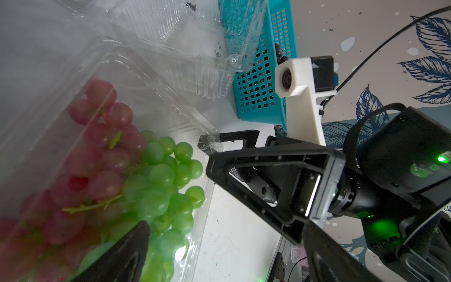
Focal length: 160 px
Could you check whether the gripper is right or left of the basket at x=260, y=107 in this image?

left

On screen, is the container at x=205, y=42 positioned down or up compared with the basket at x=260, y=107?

up

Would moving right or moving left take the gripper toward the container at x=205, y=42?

left

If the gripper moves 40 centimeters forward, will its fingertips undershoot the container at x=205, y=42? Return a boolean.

false

